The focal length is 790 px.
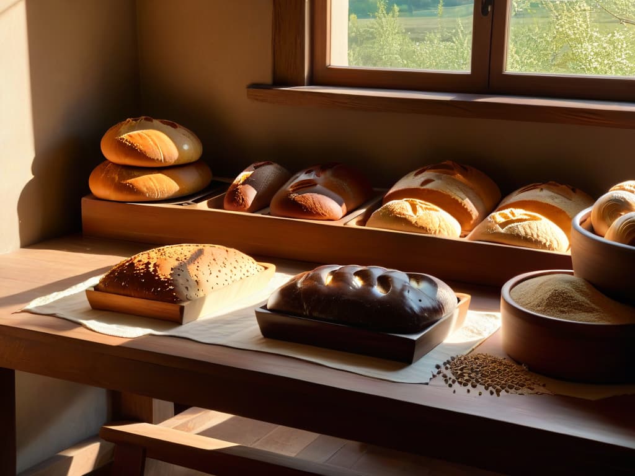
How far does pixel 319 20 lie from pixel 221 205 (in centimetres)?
61

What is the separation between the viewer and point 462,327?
1.58 m

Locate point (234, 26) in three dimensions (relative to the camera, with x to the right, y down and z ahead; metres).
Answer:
(-0.25, -0.63, 2.37)

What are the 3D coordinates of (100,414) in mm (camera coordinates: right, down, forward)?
(-675, 550, 2455)

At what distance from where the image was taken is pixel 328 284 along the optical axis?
150cm

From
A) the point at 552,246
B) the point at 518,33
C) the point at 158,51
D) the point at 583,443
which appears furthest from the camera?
the point at 158,51

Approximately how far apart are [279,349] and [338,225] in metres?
0.54

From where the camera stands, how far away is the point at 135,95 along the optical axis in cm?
253

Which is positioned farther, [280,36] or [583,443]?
[280,36]

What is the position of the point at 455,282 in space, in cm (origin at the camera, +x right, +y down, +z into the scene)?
(32, 10, 185)

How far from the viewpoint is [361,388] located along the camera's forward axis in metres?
1.32

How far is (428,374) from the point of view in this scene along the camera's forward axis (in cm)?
137

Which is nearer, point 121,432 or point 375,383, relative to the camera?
point 375,383

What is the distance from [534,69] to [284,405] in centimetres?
120

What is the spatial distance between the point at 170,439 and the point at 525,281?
34.4 inches

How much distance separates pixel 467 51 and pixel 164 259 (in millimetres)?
1038

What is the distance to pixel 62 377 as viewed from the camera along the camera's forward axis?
1.61 meters

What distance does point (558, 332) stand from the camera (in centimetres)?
131

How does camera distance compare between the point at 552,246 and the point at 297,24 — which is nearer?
the point at 552,246

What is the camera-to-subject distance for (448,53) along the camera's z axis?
218cm

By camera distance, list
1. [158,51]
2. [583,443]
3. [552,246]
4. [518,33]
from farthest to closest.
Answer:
[158,51] > [518,33] > [552,246] > [583,443]

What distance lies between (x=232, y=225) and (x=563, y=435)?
1114 mm

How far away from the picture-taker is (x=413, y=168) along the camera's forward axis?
225cm
